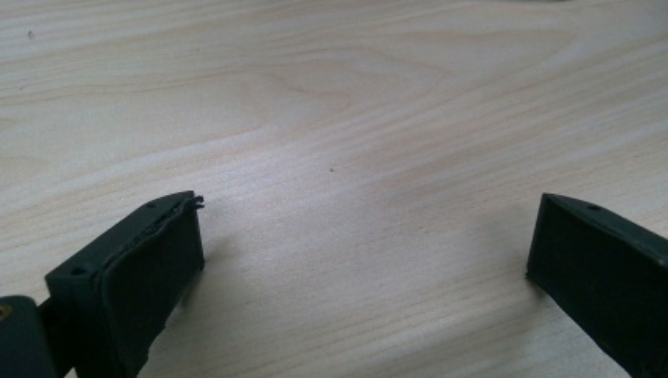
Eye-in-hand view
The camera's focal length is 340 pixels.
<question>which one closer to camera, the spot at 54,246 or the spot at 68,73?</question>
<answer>the spot at 54,246</answer>
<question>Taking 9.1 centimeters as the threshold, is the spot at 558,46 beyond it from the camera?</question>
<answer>yes</answer>
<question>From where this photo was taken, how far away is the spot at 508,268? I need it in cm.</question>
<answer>roughly 9.8 centimeters</answer>
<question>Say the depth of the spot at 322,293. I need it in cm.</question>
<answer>roughly 9.5 centimeters</answer>
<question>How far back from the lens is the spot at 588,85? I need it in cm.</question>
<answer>roughly 12.7 centimeters</answer>
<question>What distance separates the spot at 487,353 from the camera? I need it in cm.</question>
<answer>roughly 8.8 centimeters</answer>
